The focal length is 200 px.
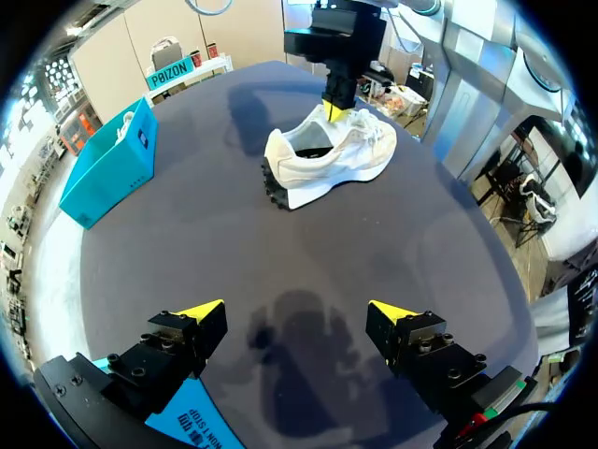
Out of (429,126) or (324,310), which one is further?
(429,126)

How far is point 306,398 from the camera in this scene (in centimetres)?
19.0

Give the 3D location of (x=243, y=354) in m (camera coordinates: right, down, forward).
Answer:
(-0.073, 0.169, 0.222)

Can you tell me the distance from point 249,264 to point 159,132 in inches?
23.47

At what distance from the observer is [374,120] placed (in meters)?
0.299

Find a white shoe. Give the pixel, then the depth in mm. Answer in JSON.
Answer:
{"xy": [332, 159], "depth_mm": 261}

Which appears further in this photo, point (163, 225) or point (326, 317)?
point (163, 225)

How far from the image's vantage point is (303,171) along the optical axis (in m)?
0.265

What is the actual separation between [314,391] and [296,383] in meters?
0.027

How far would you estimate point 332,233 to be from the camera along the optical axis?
30.1 cm

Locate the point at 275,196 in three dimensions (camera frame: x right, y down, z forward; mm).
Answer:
(-36, -52, 313)

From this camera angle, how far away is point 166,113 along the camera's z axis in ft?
1.859

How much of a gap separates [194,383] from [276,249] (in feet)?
0.792

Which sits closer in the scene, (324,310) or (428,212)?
(324,310)

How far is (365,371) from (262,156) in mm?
423

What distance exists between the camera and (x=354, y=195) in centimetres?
33.3

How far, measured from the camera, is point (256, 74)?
668 millimetres

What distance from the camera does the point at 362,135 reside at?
26.8 centimetres
